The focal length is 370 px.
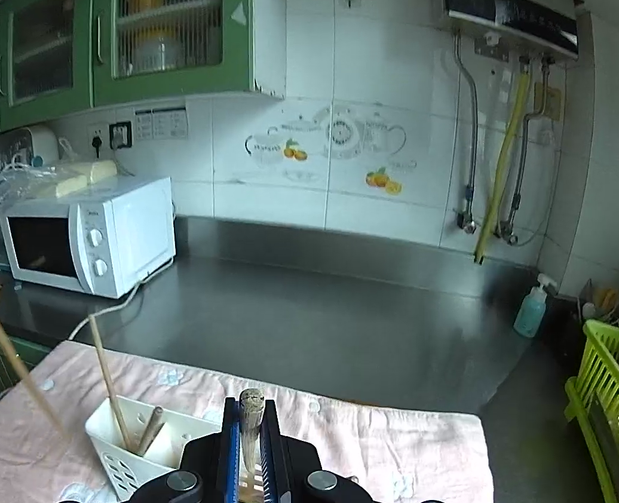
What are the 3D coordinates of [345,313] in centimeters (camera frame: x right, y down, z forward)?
(8.5, 14.1, 84.4)

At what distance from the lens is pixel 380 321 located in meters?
0.82

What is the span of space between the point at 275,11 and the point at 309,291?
69.7cm

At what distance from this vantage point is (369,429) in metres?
0.49

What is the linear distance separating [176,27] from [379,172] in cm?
62.0

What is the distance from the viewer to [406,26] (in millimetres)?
810

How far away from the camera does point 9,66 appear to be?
0.64 metres

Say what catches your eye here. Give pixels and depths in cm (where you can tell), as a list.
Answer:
- steel counter [306, 306]: 85.4 cm
- pink cloth [19, 468]: 31.6 cm
- white microwave [91, 238]: 72.5 cm
- holder [150, 459]

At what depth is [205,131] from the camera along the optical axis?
98.5 centimetres

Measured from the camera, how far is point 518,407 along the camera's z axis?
57.9cm

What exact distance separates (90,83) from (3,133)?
1.853 ft

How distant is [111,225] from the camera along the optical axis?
727mm

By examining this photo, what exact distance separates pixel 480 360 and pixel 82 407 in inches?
30.49

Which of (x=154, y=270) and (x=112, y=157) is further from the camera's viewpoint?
(x=112, y=157)

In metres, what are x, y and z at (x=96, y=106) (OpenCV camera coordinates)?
(-0.443, -0.343, 0.670)

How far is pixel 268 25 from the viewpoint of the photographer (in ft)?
2.25

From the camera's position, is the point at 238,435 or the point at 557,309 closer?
the point at 238,435
